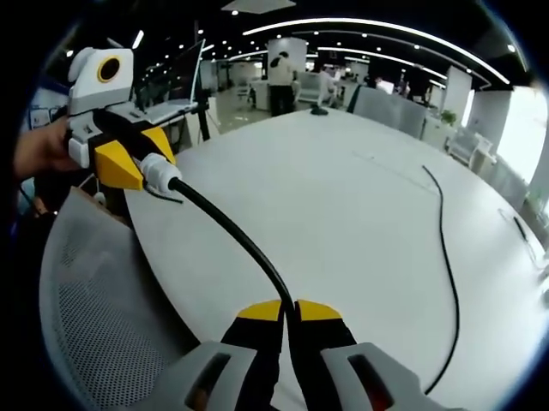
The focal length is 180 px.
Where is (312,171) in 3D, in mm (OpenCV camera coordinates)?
(72, -101, 428)

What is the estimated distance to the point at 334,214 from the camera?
1.057 ft

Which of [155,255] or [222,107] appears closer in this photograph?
[155,255]

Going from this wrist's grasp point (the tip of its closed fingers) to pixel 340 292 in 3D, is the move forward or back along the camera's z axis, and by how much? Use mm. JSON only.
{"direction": "forward", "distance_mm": 90}

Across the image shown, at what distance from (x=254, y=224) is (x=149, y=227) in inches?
8.59

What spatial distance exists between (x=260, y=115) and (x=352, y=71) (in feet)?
11.10

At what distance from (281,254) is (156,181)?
0.665ft

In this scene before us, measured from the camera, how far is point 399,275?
22.7cm

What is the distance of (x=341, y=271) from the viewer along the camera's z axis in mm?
239

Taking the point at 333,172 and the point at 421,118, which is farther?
the point at 421,118

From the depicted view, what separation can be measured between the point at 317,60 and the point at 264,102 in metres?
1.56

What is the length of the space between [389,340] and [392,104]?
1180mm

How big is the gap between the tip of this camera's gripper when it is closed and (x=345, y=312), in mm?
121

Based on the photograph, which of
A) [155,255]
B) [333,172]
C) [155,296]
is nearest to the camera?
[155,296]

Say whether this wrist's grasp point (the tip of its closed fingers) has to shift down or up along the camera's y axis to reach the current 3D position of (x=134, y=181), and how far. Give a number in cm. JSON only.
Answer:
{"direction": "up", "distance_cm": 8.3}

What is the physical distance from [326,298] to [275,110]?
150.56 inches

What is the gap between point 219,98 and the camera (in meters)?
4.17

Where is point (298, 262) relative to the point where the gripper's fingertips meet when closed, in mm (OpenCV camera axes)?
(19, 8, 126)

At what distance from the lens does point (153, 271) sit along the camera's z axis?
0.23m

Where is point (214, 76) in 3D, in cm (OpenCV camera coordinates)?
(-201.0, -405.9, 397.3)

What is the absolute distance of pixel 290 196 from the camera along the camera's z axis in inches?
14.05

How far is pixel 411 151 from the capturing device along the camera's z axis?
609 millimetres

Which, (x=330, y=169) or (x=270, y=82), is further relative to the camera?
(x=270, y=82)

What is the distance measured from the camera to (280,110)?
3287 mm

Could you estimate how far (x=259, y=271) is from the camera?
0.24m

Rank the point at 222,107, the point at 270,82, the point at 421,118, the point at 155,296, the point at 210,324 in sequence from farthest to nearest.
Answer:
the point at 222,107
the point at 270,82
the point at 421,118
the point at 155,296
the point at 210,324

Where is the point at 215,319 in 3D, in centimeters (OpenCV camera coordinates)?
(-8.3, 13.2, 18.6)
